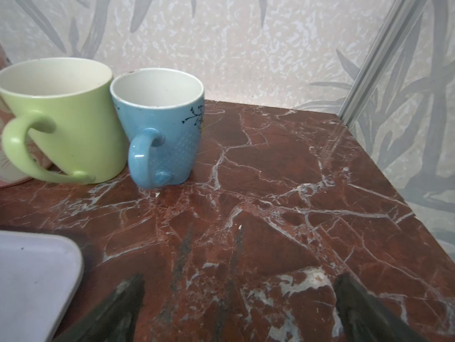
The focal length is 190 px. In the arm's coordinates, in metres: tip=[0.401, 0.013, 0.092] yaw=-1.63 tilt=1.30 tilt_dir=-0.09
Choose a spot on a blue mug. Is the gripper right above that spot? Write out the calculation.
Blue mug: pixel (160, 130)
Where the gripper would land: (221, 326)
Gap right in the image ≈ -0.065 m
Gap up in the image ≈ 0.108 m
Image right, in the arm's axes = (cos(yaw), sin(yaw)) = (cos(-1.63), sin(-1.63)) = (-0.059, -0.998)
Image up, in the arm's axes = (-sin(yaw), cos(yaw)) = (0.998, -0.059)
Move = gap right × image right + gap up × image up = -0.065 × (-0.059, -0.998) + 0.108 × (0.998, -0.059) = (0.112, 0.058) m
New position = tip + move = (0.401, 0.013) + (0.112, 0.058) = (0.513, 0.071) m
Length of the move = √(0.112² + 0.058²) = 0.126 m
Lined up (within 0.02 m)? 0.126 ≥ 0.02, so no
